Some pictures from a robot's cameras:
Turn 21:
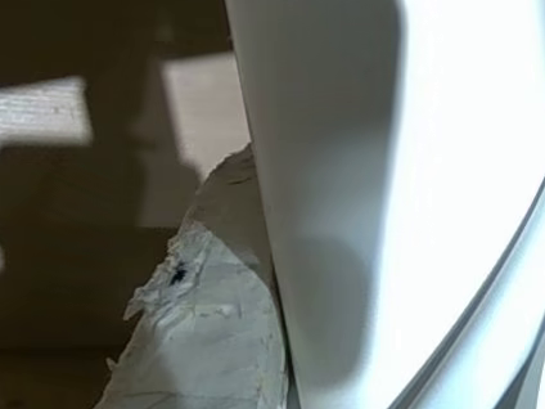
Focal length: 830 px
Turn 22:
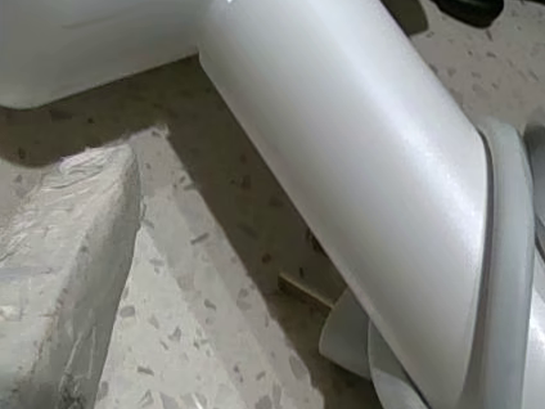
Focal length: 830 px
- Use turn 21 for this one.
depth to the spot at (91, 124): 37 centimetres.
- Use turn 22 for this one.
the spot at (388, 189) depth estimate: 24 centimetres.
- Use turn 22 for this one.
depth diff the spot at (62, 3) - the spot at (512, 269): 4 centimetres.
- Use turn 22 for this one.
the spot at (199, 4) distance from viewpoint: 27 centimetres.
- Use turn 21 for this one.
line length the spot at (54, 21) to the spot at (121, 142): 6 centimetres.
